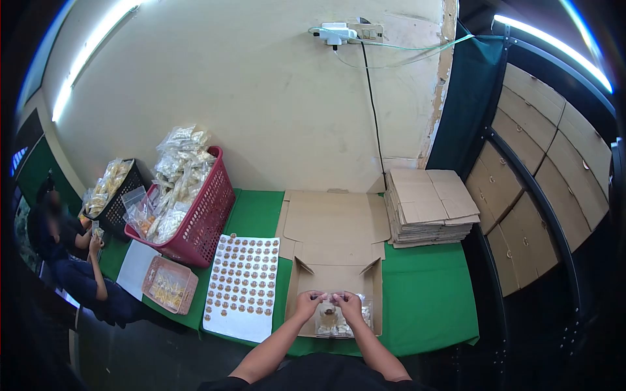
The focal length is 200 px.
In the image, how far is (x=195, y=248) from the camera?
0.671m

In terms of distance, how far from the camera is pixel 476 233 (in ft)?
2.252

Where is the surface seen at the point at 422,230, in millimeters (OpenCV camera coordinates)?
(433, 172, 737)

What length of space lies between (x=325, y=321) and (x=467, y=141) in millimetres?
929

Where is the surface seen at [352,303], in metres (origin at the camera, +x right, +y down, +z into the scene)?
(0.100, 0.333, 0.513)

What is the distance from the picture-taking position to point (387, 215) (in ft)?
3.017

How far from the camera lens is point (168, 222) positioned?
2.031 feet

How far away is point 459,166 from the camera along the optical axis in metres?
0.788

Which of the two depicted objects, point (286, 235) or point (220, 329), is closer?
point (220, 329)

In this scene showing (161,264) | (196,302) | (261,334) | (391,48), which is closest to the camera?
(391,48)

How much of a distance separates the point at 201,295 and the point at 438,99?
1279mm

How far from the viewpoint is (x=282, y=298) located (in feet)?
2.248

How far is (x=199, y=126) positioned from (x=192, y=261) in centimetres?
61.9

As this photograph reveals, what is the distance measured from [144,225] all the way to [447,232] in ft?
4.545

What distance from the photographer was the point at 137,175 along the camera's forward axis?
37.98 inches

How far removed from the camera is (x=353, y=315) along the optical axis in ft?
1.563

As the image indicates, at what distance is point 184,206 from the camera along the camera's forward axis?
664mm

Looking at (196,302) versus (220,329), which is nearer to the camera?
(220,329)

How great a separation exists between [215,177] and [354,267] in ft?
2.323

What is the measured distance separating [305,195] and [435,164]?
0.678 metres

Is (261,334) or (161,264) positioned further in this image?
(161,264)

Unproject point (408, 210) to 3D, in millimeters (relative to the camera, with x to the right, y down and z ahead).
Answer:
(352, 82, 719)

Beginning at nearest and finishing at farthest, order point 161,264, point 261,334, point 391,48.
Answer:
point 391,48 → point 261,334 → point 161,264
